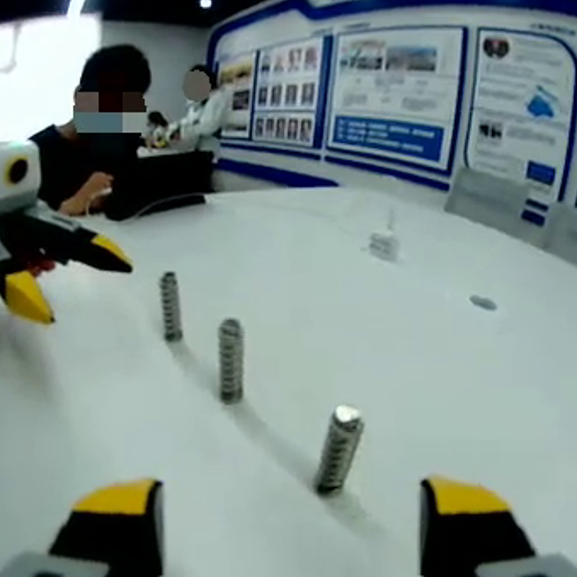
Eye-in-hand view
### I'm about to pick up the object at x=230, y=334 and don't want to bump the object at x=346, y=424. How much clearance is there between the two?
8.1 cm

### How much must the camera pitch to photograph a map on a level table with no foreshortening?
66 deg

